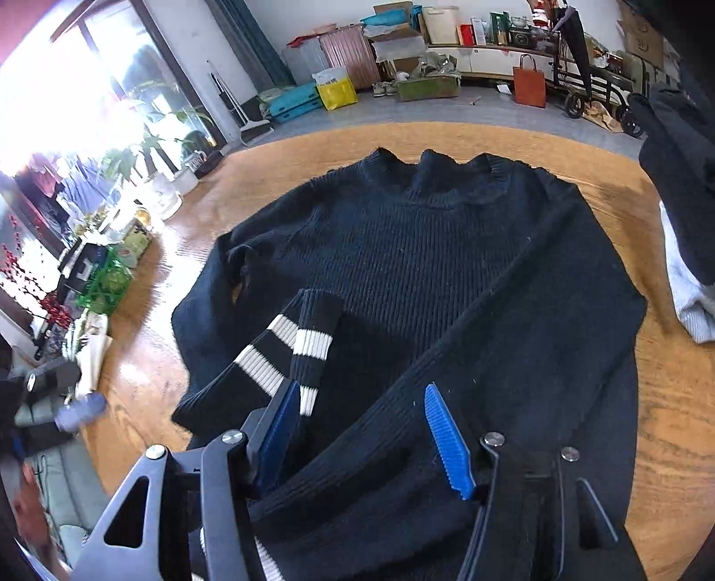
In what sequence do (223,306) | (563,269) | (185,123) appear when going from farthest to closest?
(185,123) → (223,306) → (563,269)

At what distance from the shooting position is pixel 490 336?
0.513 feet

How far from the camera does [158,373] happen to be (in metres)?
0.26

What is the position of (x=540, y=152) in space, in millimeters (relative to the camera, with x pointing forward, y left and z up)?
(260, -243, 213)

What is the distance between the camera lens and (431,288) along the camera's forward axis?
0.624ft

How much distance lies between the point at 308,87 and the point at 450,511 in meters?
2.69

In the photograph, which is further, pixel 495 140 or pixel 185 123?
pixel 185 123

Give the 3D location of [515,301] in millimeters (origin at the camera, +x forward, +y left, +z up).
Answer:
(163, -105, 7)

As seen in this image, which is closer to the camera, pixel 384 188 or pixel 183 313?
pixel 183 313

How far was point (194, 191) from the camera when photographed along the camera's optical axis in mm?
535

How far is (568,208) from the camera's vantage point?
17.8 centimetres

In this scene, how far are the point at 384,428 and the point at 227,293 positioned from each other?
163 mm

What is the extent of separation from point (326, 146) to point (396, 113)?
4.672 feet

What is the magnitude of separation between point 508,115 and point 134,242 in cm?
177.6

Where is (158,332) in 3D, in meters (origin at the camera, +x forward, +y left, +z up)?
(0.294, 0.263, -0.027)

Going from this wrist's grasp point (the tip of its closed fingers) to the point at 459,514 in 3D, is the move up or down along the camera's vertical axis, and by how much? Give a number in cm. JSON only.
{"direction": "down", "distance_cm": 6.8}

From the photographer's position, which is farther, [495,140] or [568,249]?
[495,140]

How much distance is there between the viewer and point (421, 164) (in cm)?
26.4

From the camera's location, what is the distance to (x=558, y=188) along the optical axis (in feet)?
0.63

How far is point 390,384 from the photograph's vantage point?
162 millimetres

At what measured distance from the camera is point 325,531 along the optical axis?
4.77 inches

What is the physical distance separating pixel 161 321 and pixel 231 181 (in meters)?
0.32

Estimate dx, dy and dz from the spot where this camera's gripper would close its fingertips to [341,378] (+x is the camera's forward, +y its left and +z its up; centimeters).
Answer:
(4.2, 1.2, -0.5)

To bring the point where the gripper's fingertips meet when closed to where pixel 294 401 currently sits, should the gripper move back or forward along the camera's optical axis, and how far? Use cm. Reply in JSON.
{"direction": "back", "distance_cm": 2.7}

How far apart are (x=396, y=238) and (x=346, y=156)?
0.676ft

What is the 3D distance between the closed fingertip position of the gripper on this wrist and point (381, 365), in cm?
4.3

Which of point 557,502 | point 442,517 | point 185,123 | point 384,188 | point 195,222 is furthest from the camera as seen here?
point 185,123
